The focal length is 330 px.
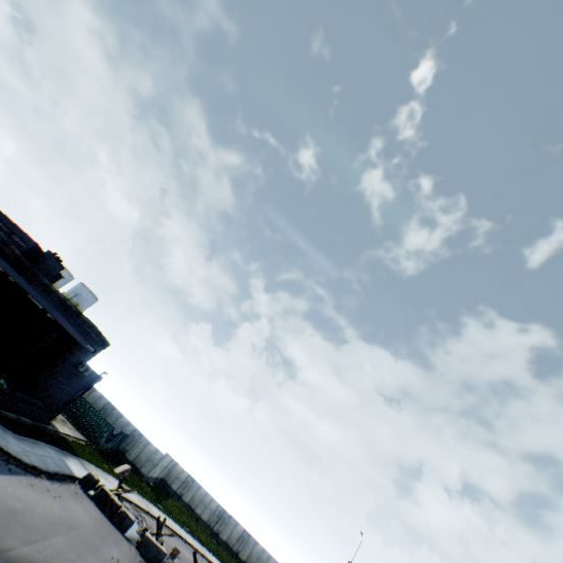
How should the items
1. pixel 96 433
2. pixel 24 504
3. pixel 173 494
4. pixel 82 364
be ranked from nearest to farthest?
pixel 24 504 → pixel 82 364 → pixel 96 433 → pixel 173 494

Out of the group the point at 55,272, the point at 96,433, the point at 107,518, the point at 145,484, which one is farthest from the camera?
the point at 145,484

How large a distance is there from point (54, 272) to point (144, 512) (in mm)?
22054

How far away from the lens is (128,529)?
19592 mm

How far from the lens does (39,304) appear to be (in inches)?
829

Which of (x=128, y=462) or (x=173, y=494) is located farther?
(x=173, y=494)

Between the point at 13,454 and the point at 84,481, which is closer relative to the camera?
the point at 13,454

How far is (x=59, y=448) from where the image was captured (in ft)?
75.5

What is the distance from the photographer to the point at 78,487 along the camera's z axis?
20.0m

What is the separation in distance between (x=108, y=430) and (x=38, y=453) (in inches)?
627

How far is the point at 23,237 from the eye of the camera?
2694cm

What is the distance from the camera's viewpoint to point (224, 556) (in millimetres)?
37549

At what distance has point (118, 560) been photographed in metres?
15.7

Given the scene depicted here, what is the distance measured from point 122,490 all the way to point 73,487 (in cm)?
423

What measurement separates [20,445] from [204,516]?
37295 millimetres

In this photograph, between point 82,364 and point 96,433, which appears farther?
point 96,433

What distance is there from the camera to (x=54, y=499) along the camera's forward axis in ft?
52.0

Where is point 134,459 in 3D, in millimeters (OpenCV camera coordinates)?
(-17158, 21004, 37543)

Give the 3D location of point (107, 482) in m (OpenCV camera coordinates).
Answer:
(-13.61, 15.87, 25.12)

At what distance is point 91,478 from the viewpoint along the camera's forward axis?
20.7 m

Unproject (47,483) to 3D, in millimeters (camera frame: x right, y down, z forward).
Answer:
(-12273, 10704, 16894)

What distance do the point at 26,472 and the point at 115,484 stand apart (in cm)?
1299

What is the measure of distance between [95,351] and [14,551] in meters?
17.7
